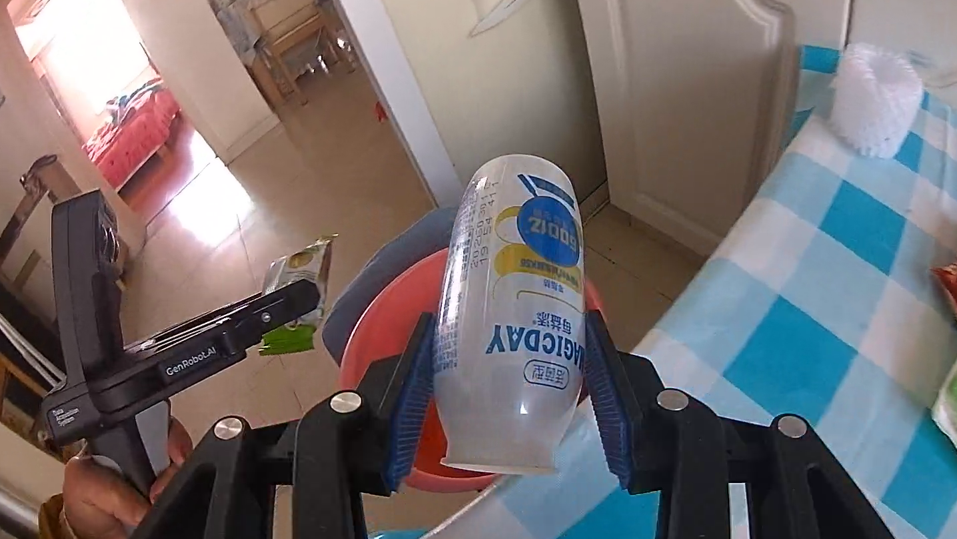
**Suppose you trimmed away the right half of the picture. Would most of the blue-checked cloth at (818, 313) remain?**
no

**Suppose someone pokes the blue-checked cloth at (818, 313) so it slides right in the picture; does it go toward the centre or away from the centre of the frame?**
away from the centre

